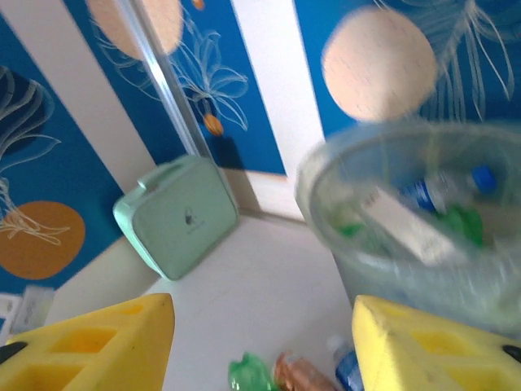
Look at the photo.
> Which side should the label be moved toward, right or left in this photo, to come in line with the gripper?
left
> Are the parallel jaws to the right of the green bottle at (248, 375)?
yes
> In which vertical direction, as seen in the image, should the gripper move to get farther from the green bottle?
up
